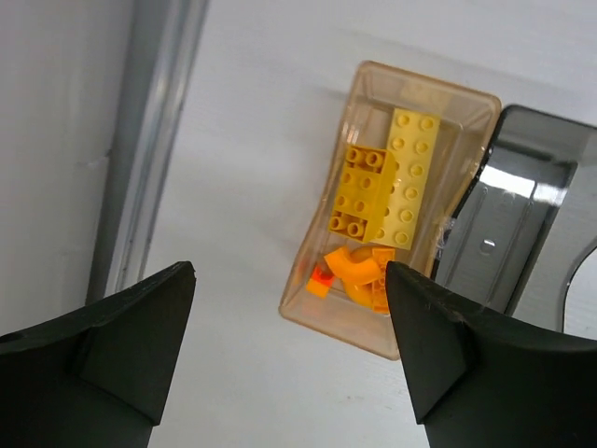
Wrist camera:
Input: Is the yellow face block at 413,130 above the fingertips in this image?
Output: yes
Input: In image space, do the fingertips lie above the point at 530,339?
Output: yes
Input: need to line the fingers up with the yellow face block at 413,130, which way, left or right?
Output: right
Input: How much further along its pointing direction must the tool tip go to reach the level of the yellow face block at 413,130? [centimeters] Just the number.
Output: 12.8
